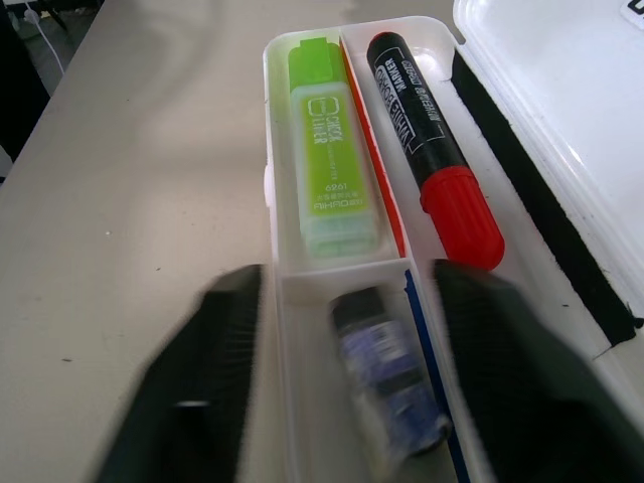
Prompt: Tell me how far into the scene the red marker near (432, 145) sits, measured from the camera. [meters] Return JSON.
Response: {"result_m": 0.134}

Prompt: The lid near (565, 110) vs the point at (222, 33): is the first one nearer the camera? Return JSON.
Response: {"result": true}

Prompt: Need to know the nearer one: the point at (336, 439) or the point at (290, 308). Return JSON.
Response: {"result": "point at (336, 439)"}

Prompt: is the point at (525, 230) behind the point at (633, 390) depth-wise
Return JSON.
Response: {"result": true}

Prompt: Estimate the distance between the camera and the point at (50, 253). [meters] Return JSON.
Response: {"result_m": 0.151}

